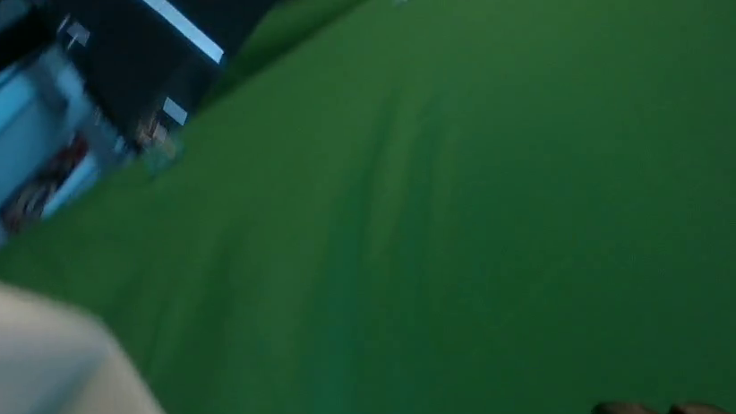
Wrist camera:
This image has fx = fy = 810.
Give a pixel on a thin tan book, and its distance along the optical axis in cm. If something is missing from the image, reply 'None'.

None

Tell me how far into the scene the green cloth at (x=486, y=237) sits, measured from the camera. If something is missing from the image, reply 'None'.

It's 67.4cm away.

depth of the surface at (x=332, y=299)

Close to 63.6cm.

